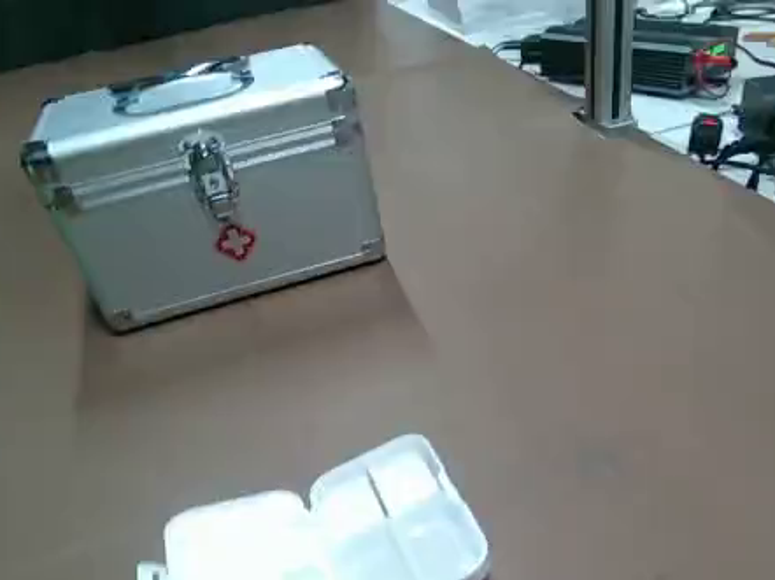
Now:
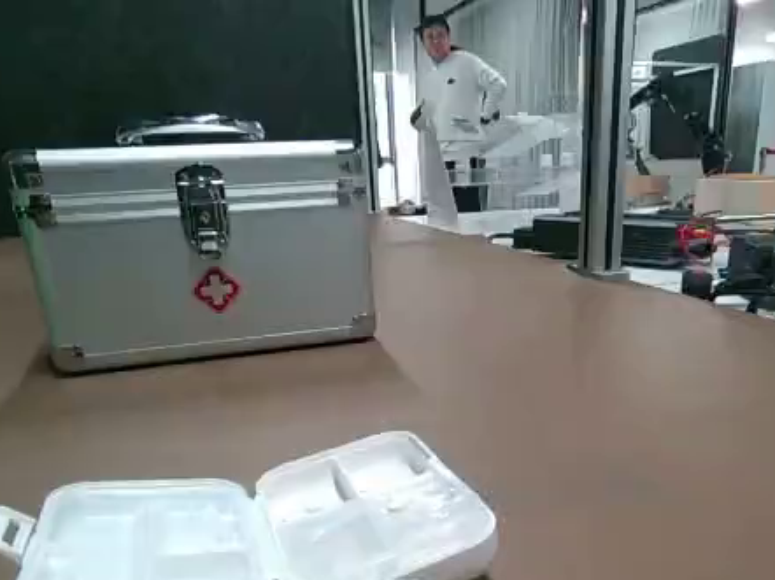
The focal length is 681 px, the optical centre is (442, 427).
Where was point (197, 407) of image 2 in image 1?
[242, 373]
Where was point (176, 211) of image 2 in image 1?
[186, 179]
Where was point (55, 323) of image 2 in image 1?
[100, 291]
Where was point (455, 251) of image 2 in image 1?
[459, 80]
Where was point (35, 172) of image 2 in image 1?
[51, 165]
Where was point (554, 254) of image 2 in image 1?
[562, 79]
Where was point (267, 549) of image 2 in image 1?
[328, 568]
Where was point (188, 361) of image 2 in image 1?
[221, 303]
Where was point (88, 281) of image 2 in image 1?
[121, 253]
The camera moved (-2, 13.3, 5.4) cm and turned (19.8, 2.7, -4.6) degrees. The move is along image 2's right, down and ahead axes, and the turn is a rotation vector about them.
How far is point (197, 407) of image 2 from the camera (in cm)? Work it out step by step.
In image 1: (242, 373)
Lens distortion: small
With the camera's turn undone = (242, 373) rotated by (-19.8, -2.7, 4.6) degrees = (195, 595)
Disparity in y = 595 - 407 = 188 px
Pixels from centre = 595 - 427 = 168 px
Depth = (focal length * move down - pixels from centre * move ahead) / disparity = (681 * 13.3 - 168 * 5.4) / 188 = (9057.3 - 907.2) / 188 = 8150.1 / 188 = 43.4 cm
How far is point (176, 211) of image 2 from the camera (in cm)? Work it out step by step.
In image 1: (186, 179)
Lens distortion: small
With the camera's turn undone = (186, 179) rotated by (-19.8, -2.7, 4.6) degrees = (177, 403)
Disparity in y = 403 - 211 = 192 px
Pixels from centre = 403 - 427 = -24 px
Depth = (focal length * move down - pixels from centre * move ahead) / disparity = (681 * 13.3 - (-24) * 5.4) / 192 = (9057.3 - (-129.6)) / 192 = 9186.9 / 192 = 47.8 cm
